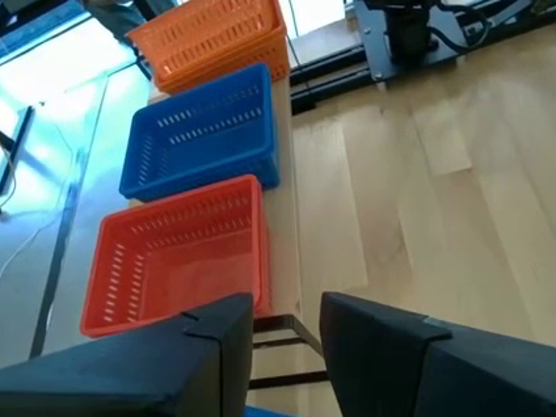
need to line the fingers up with the blue basket at (202, 138), which way, left or right?
[A] left [B] right
Answer: A
Estimate the distance from the camera to the blue basket at (202, 138).
[A] 47.5 centimetres [B] 92.0 centimetres
Answer: A
